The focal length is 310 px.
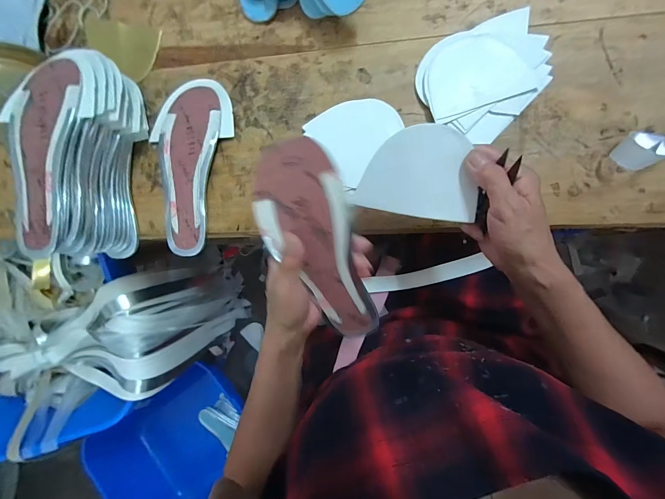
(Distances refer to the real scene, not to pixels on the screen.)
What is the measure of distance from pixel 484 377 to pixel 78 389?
74.1 centimetres

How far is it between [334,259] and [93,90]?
0.346m

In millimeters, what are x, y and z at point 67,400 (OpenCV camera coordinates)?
(-512, 292, 601)

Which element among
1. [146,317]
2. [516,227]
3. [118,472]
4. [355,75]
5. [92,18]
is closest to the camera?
[516,227]

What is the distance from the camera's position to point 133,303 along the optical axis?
0.558 meters

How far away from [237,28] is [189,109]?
0.129 m

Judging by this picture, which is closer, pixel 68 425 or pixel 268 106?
pixel 268 106

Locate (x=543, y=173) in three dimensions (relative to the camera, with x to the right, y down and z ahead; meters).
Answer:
(0.251, -0.090, 0.369)

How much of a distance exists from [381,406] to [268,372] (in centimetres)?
14.2

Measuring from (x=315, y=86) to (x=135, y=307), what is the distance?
0.486 metres

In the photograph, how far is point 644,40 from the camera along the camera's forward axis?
0.353 m

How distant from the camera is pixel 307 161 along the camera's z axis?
252mm

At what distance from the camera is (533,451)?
17.1 centimetres

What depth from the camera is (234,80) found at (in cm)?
42.5

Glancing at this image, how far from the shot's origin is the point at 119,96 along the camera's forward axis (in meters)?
0.380

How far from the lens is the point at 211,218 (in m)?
0.429

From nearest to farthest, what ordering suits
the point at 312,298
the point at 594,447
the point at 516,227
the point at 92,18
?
the point at 594,447 → the point at 516,227 → the point at 312,298 → the point at 92,18

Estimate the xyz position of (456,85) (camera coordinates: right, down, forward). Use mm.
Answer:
(149, -197, 373)

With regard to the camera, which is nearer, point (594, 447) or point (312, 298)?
point (594, 447)

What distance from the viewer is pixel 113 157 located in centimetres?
40.6

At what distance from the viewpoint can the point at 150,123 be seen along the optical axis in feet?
1.440

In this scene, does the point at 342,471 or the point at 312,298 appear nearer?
the point at 342,471

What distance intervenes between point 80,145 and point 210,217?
0.537 feet
